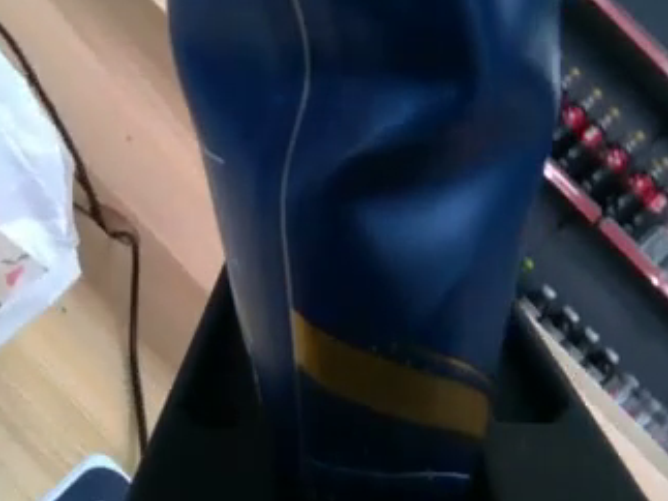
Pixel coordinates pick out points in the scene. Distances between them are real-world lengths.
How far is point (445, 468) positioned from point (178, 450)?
0.030 m

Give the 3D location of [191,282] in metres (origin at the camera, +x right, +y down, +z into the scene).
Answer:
(-0.115, 0.026, 0.538)

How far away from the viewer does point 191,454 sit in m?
0.075

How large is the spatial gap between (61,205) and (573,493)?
0.959 ft

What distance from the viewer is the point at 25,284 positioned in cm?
28.5

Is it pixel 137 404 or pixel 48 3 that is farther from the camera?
pixel 48 3

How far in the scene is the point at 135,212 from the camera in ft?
1.803

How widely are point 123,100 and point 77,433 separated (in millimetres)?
300

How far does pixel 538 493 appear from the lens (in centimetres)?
7.1

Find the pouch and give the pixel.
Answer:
[367, 145]

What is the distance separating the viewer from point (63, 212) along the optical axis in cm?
31.4

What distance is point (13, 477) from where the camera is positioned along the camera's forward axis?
28.1 cm

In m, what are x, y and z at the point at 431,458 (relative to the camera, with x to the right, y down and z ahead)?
(0.010, 0.021, 0.068)

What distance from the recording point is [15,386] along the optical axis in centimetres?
32.0

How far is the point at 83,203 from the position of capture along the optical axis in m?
0.509

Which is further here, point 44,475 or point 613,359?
point 613,359

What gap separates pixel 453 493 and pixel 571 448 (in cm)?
1.5
